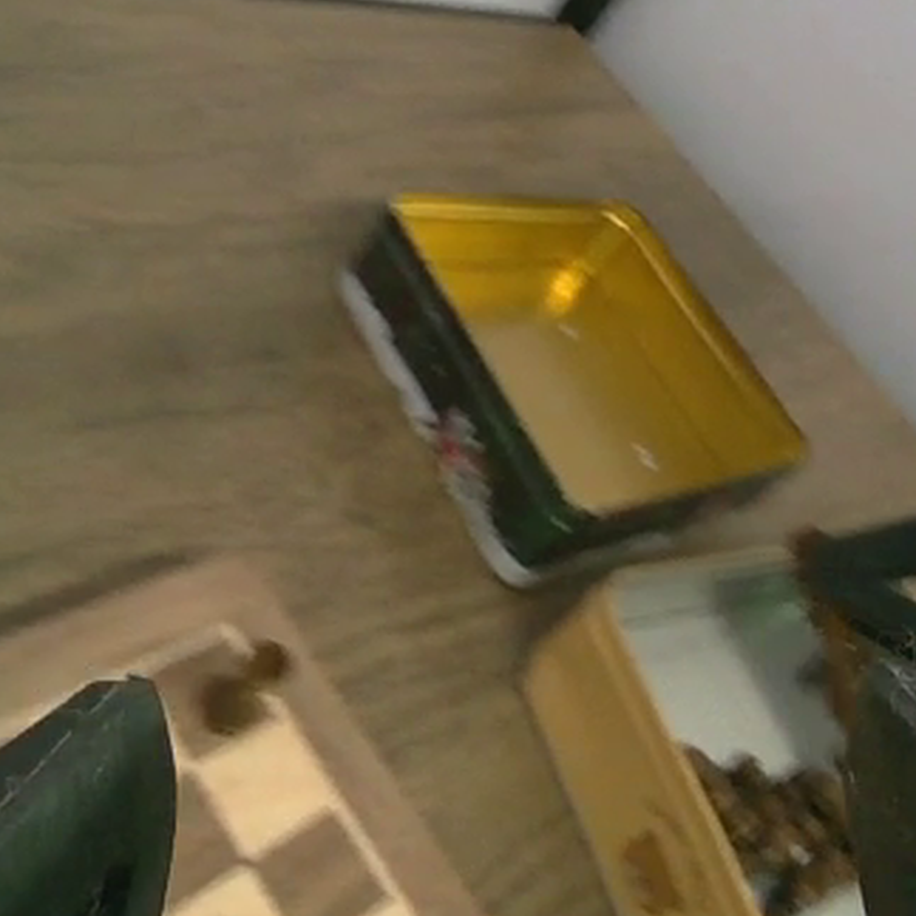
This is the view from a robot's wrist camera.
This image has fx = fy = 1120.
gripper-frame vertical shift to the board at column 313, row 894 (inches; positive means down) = 7
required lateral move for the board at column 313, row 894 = left
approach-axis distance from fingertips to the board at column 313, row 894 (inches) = 5
